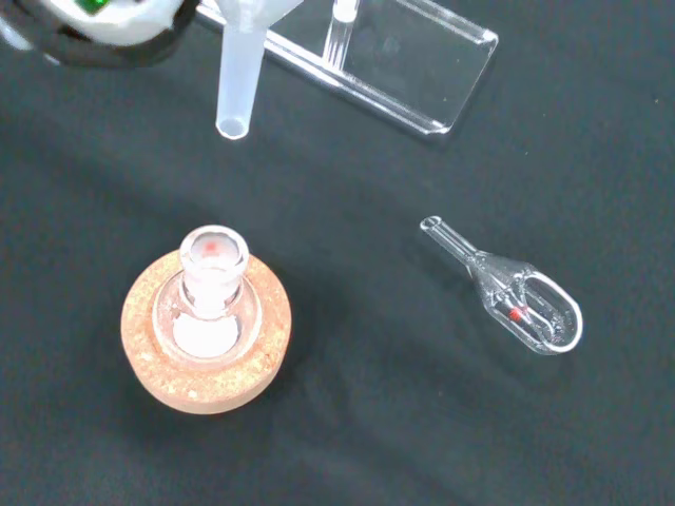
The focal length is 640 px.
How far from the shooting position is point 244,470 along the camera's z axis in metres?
0.31

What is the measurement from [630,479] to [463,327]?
116mm

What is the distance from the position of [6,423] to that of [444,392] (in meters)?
0.21

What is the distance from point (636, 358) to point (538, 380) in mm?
65

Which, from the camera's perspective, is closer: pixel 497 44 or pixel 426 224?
pixel 426 224

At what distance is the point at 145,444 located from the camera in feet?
0.99

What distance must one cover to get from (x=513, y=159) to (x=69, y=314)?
0.28 meters

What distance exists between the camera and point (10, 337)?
1.021 ft

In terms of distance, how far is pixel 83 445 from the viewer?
298 millimetres

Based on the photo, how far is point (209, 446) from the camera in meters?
0.31

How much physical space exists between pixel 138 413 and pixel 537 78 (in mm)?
340

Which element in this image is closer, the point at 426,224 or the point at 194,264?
the point at 194,264

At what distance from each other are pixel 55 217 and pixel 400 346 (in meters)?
0.20

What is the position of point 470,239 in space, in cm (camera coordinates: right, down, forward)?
(7.8, -0.8, 38.6)

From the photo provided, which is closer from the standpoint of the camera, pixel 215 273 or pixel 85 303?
pixel 215 273

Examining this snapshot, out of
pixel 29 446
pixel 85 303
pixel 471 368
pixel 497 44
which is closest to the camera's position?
pixel 29 446

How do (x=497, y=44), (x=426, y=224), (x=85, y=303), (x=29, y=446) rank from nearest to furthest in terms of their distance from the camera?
(x=29, y=446), (x=85, y=303), (x=426, y=224), (x=497, y=44)

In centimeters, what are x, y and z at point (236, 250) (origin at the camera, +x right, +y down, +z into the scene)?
(-4.1, -0.1, 25.5)

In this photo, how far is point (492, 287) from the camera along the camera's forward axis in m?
0.36

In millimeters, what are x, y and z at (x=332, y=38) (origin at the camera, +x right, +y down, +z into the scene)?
(-5, -145, 433)

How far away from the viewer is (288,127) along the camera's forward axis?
39.6 cm

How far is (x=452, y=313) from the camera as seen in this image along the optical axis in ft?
1.19

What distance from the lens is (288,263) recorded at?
357mm
